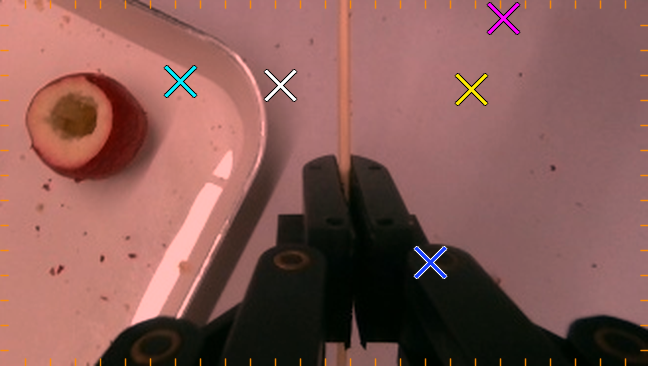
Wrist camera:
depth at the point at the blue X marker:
7.0 centimeters
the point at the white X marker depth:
13.7 centimeters
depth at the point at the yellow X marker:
13.8 centimeters
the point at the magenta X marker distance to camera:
14.0 centimeters
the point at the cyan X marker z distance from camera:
13.3 centimeters
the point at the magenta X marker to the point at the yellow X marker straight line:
2.6 centimeters
